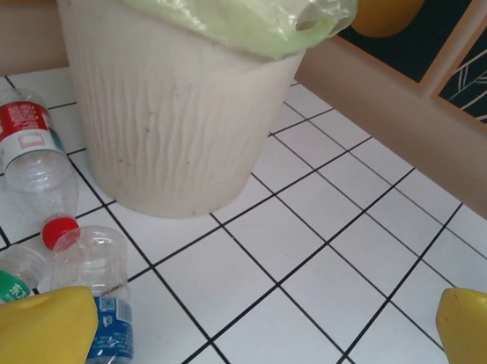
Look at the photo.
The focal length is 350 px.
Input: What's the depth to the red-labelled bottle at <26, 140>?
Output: around 36.6 cm
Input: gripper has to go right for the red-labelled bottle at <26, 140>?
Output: no
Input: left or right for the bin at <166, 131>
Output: left
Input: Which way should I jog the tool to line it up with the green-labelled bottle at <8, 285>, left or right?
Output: left
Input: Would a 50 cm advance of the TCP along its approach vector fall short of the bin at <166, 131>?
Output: no
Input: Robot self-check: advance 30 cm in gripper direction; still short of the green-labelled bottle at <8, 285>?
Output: no
